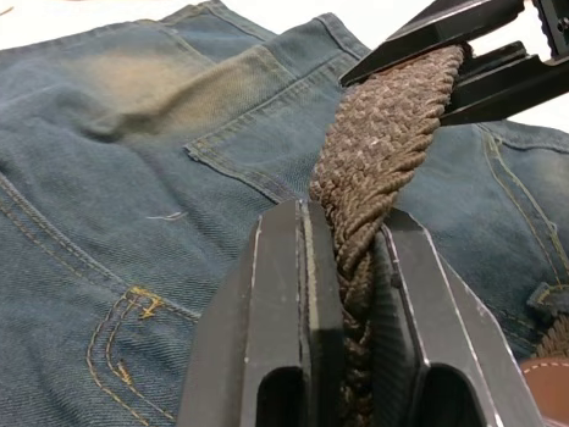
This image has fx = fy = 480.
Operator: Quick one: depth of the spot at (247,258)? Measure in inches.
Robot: 2.8
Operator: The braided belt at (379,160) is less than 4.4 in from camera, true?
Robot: Yes
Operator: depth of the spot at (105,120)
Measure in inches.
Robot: 13.1
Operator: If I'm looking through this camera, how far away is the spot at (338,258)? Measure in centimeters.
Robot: 7.3
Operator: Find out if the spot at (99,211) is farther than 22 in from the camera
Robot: No
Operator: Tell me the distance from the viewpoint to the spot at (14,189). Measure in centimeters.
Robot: 26.7
